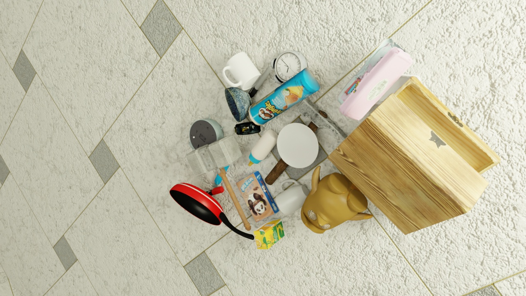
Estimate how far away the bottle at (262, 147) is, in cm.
119.5
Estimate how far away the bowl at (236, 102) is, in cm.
118.7
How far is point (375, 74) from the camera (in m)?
0.89
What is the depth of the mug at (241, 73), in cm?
114.9
